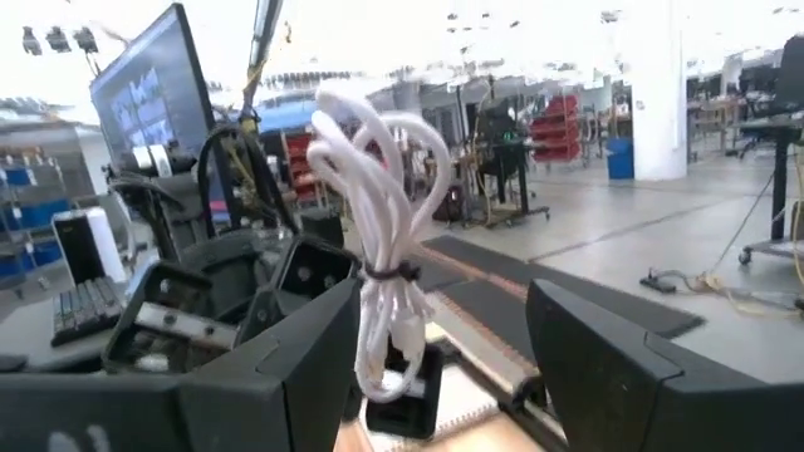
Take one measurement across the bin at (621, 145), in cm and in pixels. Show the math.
Physical size ~ 54.7 cm
Edge pixels: (620, 138), (620, 178)
Size in the image = 178 - 138 = 40 px
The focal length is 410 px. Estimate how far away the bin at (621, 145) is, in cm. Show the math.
Distance from the camera = focal length * physical size / size in the image = 410 * 54.7 / 40 = 560.7 cm
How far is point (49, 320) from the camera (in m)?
1.013
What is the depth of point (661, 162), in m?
5.282
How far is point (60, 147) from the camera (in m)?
4.394
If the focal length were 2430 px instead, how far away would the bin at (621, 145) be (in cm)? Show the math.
Distance from the camera = focal length * physical size / size in the image = 2430 * 54.7 / 40 = 3323.0 cm
